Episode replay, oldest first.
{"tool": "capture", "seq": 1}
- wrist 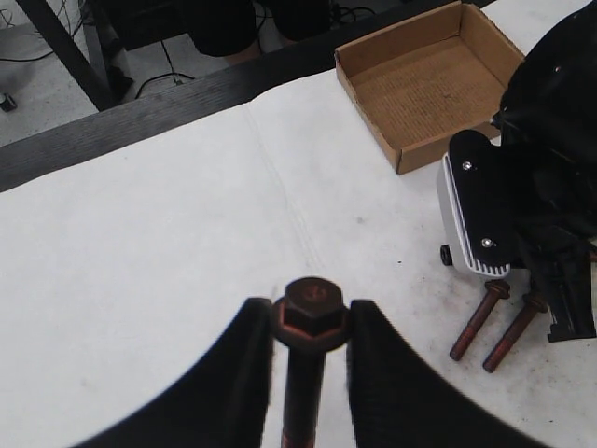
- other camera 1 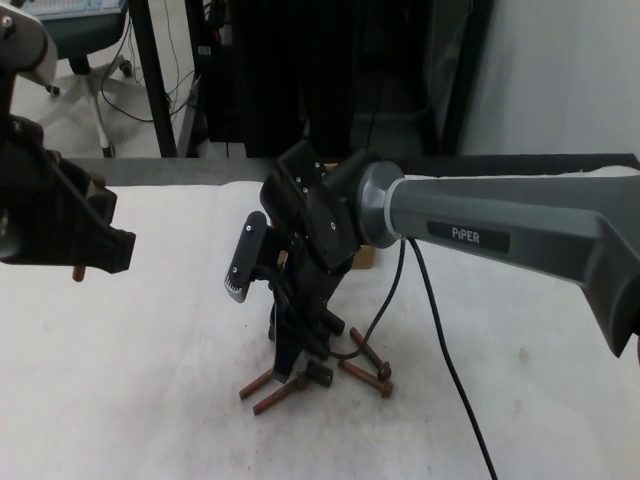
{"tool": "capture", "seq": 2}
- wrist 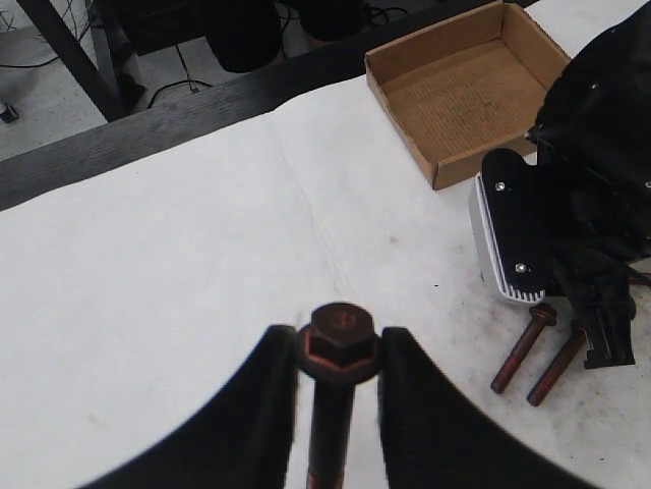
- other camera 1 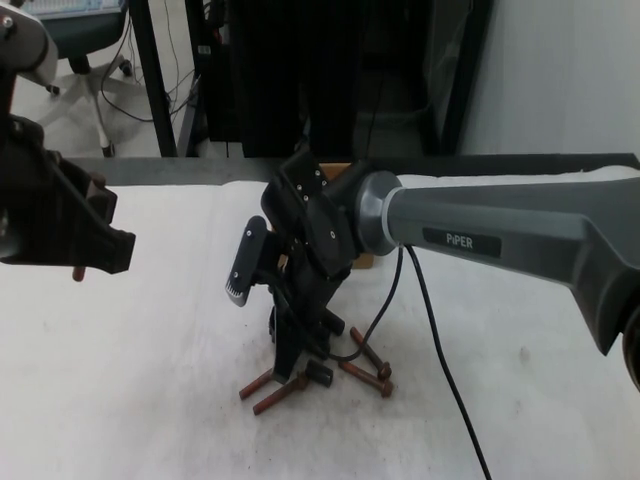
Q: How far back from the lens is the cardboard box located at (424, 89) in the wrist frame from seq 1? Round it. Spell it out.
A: fifty centimetres
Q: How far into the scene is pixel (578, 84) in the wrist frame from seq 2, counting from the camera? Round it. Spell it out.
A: twenty-three centimetres
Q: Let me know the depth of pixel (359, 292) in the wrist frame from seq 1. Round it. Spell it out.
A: thirty-nine centimetres
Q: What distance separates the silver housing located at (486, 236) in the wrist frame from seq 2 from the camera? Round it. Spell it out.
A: twenty-six centimetres
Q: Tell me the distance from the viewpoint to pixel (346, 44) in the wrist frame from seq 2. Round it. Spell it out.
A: fifty-six centimetres
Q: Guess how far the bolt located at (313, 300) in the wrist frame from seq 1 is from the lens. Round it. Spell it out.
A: eleven centimetres
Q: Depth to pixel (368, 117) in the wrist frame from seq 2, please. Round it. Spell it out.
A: fifty centimetres
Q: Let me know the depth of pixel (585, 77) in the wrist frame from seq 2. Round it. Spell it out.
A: twenty-two centimetres
